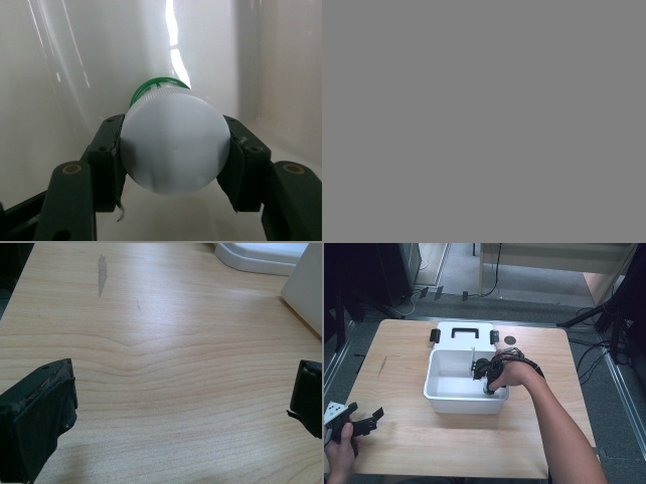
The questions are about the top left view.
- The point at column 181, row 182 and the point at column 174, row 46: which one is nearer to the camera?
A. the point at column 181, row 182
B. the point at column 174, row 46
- A
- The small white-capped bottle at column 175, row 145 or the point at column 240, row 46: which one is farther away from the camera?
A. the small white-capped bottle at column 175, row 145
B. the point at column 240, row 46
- B
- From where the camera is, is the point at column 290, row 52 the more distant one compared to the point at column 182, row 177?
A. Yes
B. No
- A
